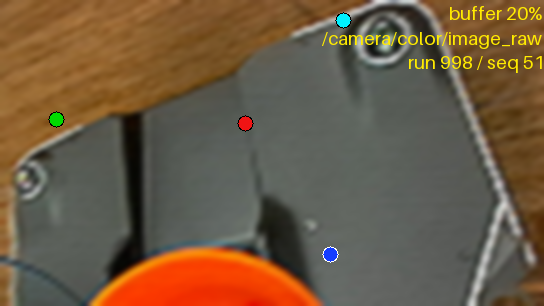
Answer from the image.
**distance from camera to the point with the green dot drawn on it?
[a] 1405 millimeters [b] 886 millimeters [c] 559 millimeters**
b

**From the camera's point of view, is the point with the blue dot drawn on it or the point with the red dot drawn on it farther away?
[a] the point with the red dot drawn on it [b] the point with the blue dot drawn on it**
a

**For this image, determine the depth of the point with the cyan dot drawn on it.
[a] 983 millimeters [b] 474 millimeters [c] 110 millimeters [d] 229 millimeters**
b

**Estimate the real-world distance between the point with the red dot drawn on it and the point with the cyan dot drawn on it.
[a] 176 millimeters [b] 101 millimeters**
a

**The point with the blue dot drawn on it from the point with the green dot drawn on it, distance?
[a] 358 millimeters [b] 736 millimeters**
b

